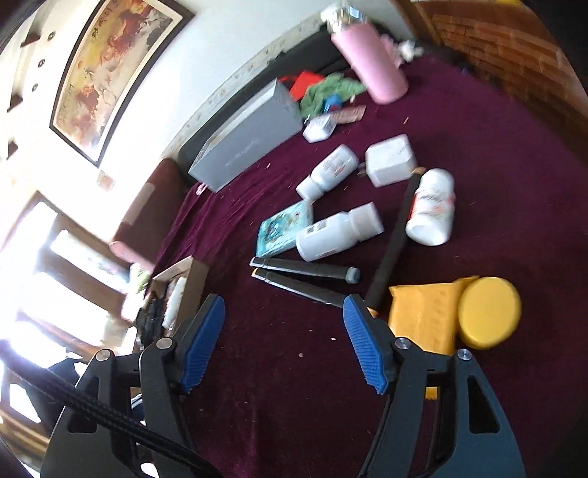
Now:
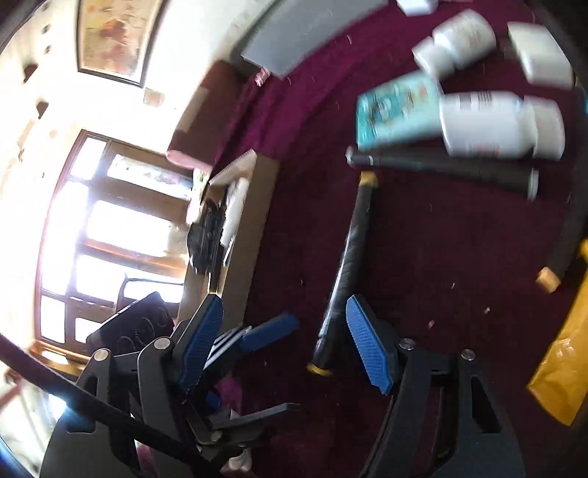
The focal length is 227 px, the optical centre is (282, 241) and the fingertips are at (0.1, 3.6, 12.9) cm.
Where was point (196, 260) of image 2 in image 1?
[143, 339]
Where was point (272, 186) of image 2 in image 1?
[203, 285]
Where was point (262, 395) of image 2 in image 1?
[202, 433]
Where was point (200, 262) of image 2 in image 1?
[145, 341]
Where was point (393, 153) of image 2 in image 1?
[275, 260]
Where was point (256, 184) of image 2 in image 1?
[191, 282]
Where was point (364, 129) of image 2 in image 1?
[261, 245]
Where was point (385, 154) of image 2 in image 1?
[271, 260]
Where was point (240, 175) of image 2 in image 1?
[180, 274]
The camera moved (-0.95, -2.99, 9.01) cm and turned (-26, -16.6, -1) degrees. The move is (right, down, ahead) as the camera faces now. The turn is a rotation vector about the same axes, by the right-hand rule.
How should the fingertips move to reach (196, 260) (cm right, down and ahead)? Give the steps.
Same point in image 1: (143, 339)
Lens distortion: too large to triangulate
Depth ≈ 33.8 cm
Right of the camera ≈ -13.4 cm
Down from the camera ≈ 3.0 cm
Offset = (right, down, depth) − fingertips = (-13.4, 3.0, 33.8) − (0.1, 3.6, 12.9) = (-13.5, -0.6, 20.9) cm
Between the fingers? no
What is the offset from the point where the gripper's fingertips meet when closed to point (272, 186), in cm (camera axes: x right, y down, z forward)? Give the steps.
Same point in image 1: (203, 285)
Lens distortion: small
Corrected for the turn = (203, 285) rotated by (26, 16.6, 1) degrees = (272, 179)
Shift in y = 179 − 186 = -7 px, too small to triangulate
Depth ≈ 25.8 cm
Right of the camera ≈ -1.2 cm
Down from the camera ≈ -6.4 cm
Offset = (right, down, depth) − fingertips = (-1.2, -6.4, 25.8) − (0.1, 3.6, 12.9) = (-1.3, -10.0, 12.9) cm
Between the fingers? no
